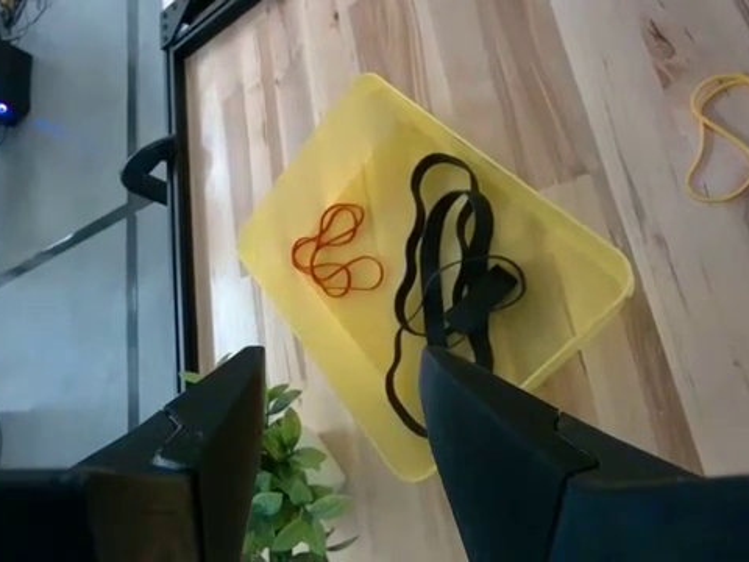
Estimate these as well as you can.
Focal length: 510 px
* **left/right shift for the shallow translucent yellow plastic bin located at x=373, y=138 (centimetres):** 4.7 right
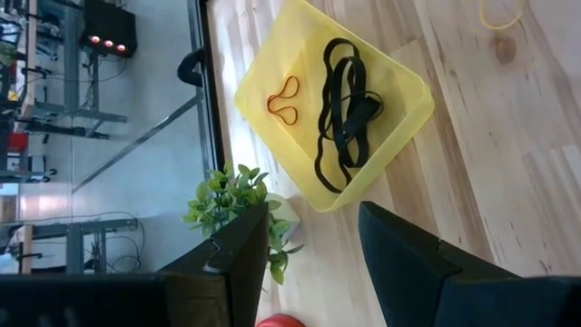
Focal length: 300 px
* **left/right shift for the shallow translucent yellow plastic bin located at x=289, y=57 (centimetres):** 1.7 left
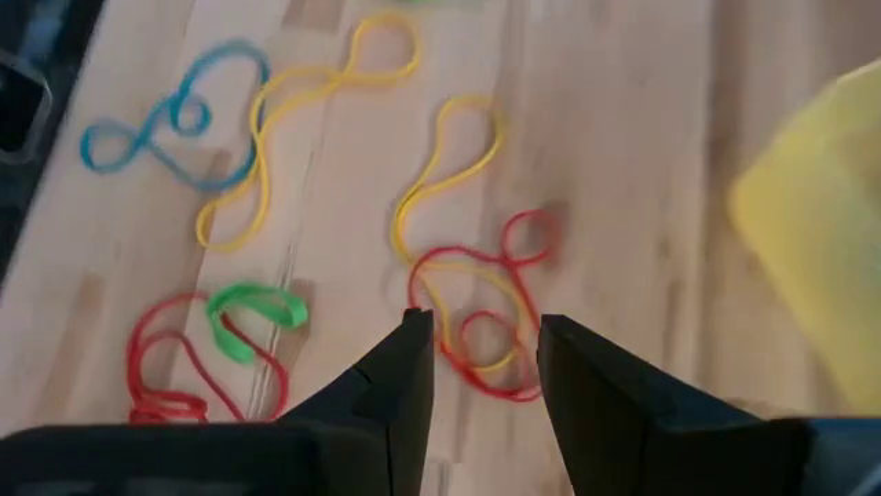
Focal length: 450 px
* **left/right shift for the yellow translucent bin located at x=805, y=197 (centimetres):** 14.6 right
